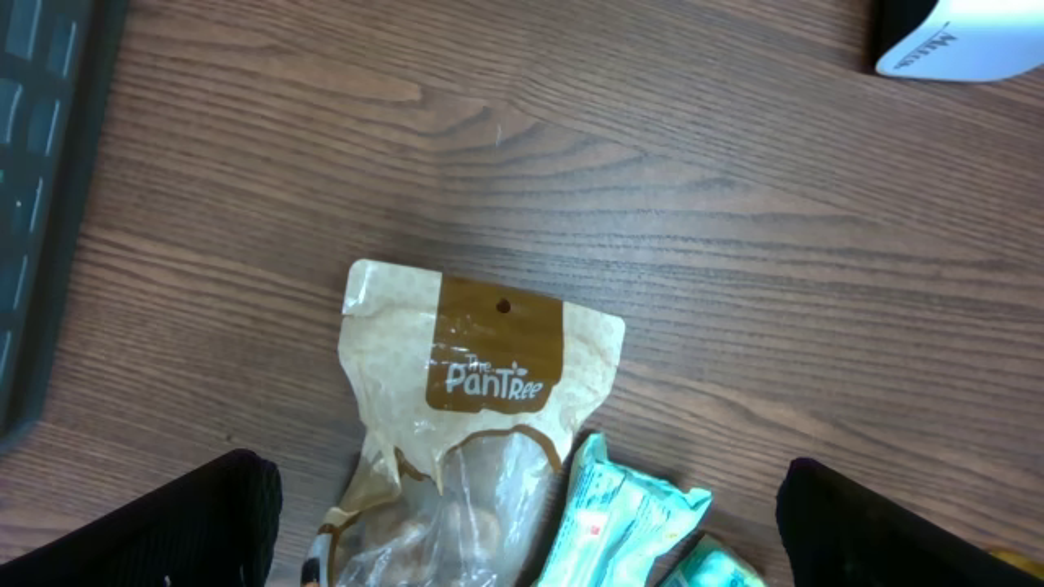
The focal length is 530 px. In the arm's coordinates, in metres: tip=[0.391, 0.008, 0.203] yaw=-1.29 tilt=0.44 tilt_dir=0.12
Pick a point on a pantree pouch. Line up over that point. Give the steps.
Pantree pouch: at (480, 361)
Going straight down, the gripper lands at: (496, 359)
Gap right in the image ≈ -0.008 m
Gap up in the image ≈ -0.001 m
Image right, in the arm's axes = (cos(yaw), sin(yaw)) = (cos(-1.29), sin(-1.29)) = (0.277, -0.961)
Image up, in the arm's axes = (-sin(yaw), cos(yaw)) = (0.961, 0.277)
Move = gap right × image right + gap up × image up = -0.008 × (0.277, -0.961) + (-0.001) × (0.961, 0.277) = (-0.003, 0.007) m
Goal = tip + move = (0.391, 0.008) + (-0.003, 0.007) = (0.388, 0.015) m
Length of the move = √((-0.003)² + 0.007²) = 0.008 m
Lined up before the move (within 0.02 m)? 0.008 < 0.02, so yes
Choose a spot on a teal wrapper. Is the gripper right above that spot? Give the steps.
Teal wrapper: at (628, 516)
Going straight down, the gripper lands at: (496, 359)
Gap right in the image ≈ 0.070 m
Gap up in the image ≈ -0.085 m
Image right, in the arm's axes = (cos(yaw), sin(yaw)) = (cos(-1.29), sin(-1.29)) = (0.277, -0.961)
Image up, in the arm's axes = (-sin(yaw), cos(yaw)) = (0.961, 0.277)
Move = gap right × image right + gap up × image up = 0.070 × (0.277, -0.961) + (-0.085) × (0.961, 0.277) = (-0.062, -0.091) m
Goal = tip + move = (0.391, 0.008) + (-0.062, -0.091) = (0.329, -0.083) m
Length of the move = √((-0.062)² + (-0.091)²) = 0.110 m
Lined up (within 0.02 m)? 0.110 ≥ 0.02, so no
